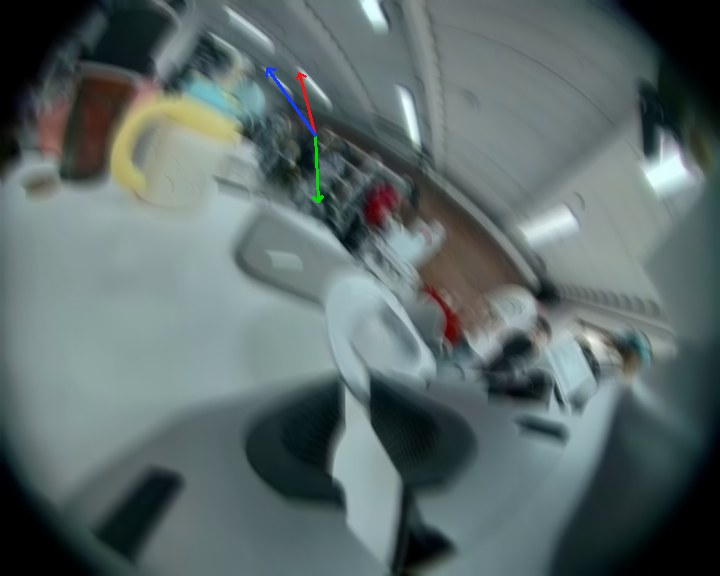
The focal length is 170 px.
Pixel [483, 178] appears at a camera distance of 2.05 m.
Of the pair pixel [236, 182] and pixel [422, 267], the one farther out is pixel [422, 267].
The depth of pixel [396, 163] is 3.06 m.
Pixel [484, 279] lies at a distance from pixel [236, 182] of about 4.41 m.
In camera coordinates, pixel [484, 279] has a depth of 2.73 m.
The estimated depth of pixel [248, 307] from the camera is 0.15 m.
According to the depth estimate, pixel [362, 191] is 1.72 m from the camera.
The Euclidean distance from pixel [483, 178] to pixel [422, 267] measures 1.82 m.
